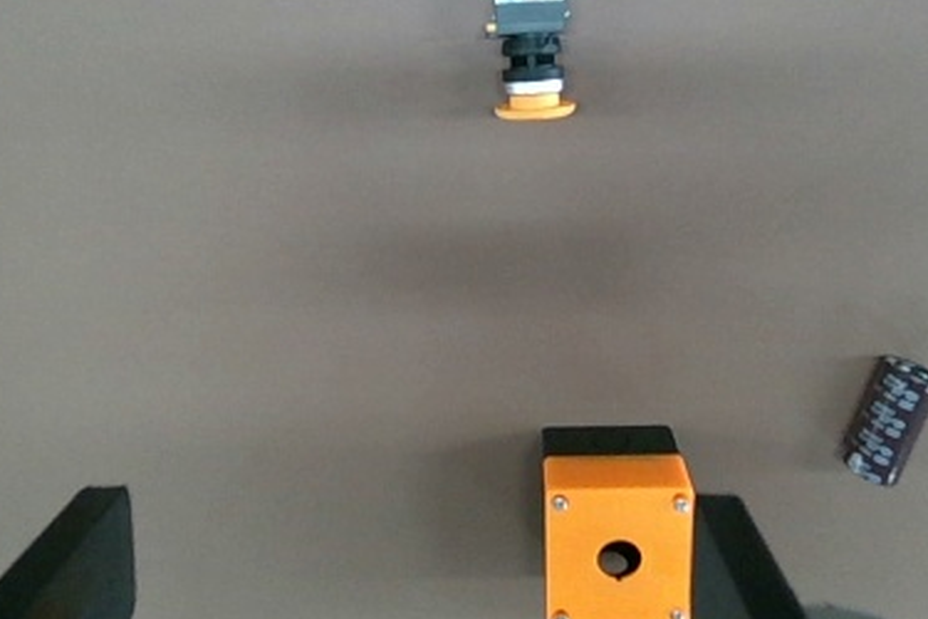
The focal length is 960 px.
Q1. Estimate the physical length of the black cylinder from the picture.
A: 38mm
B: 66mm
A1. B: 66mm

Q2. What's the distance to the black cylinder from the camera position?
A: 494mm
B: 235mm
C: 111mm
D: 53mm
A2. A: 494mm

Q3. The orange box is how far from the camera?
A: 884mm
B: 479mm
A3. B: 479mm

